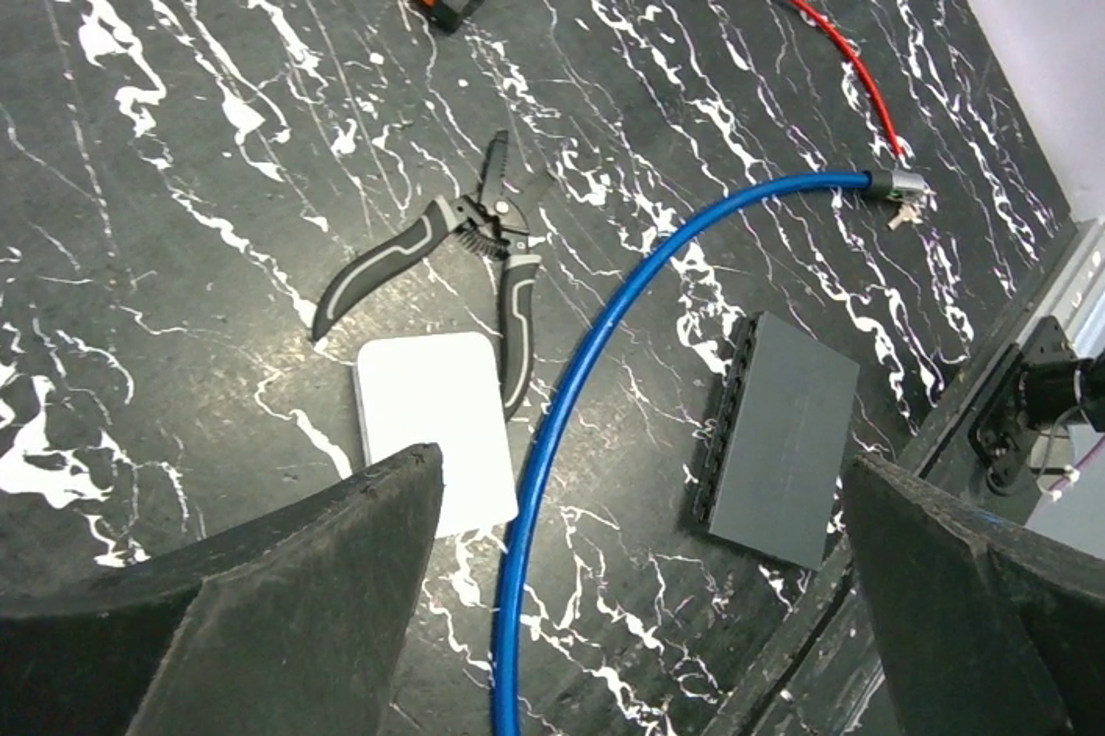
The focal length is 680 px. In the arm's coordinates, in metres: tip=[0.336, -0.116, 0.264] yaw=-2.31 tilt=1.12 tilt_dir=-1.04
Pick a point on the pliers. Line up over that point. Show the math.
Pliers: pixel (480, 217)
Where the gripper would land: (397, 477)
Gap right in the image ≈ 0.035 m
Gap up in the image ≈ 0.149 m
Image right, in the arm's axes = (cos(yaw), sin(yaw)) = (cos(-2.31), sin(-2.31)) = (-0.674, -0.739)
Image up, in the arm's axes = (-sin(yaw), cos(yaw)) = (0.739, -0.674)
Move = gap right · image right + gap up · image up = 0.035 · (-0.674, -0.739) + 0.149 · (0.739, -0.674) = (0.087, -0.126) m
Target = tip + move = (0.336, -0.116) + (0.087, -0.126) = (0.423, -0.242) m
Length of the move = √(0.087² + (-0.126)²) = 0.153 m
Lined up to begin with (within 0.02 m)? 0.153 ≥ 0.02, so no
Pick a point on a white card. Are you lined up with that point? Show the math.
White card: pixel (425, 375)
Where the gripper would land: (397, 477)
Gap right in the image ≈ 0.005 m
Gap up in the image ≈ 0.052 m
Image right, in the arm's axes = (cos(yaw), sin(yaw)) = (cos(-2.31), sin(-2.31)) = (-0.674, -0.739)
Image up, in the arm's axes = (-sin(yaw), cos(yaw)) = (0.739, -0.674)
Move = gap right · image right + gap up · image up = 0.005 · (-0.674, -0.739) + 0.052 · (0.739, -0.674) = (0.035, -0.039) m
Target = tip + move = (0.336, -0.116) + (0.035, -0.039) = (0.371, -0.155) m
Length of the move = √(0.035² + (-0.039)²) = 0.052 m
Lined up (within 0.02 m)? 0.052 ≥ 0.02, so no
